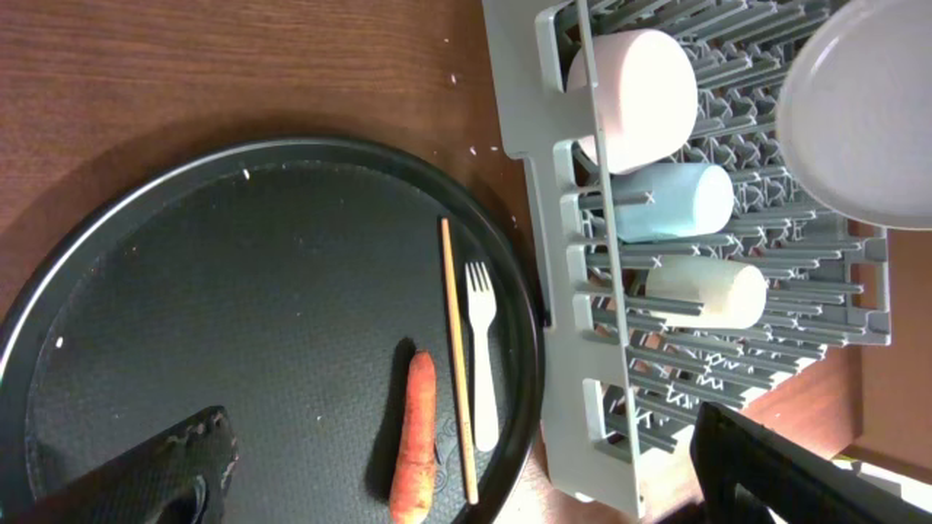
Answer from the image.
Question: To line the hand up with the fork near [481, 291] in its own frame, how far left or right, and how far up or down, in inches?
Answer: 0.5 in right, 4.8 in down.

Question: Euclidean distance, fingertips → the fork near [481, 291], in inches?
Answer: ~11.6 in.

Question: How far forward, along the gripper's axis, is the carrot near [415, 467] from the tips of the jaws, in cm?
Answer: ~17.5 cm.

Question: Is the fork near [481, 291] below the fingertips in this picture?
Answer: No.

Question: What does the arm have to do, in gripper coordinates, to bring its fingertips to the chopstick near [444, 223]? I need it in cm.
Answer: 1.8 cm left, 6.6 cm down, 28.2 cm forward.

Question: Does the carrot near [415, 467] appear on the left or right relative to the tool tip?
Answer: Left.

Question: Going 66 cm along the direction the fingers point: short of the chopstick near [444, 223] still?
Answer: No.

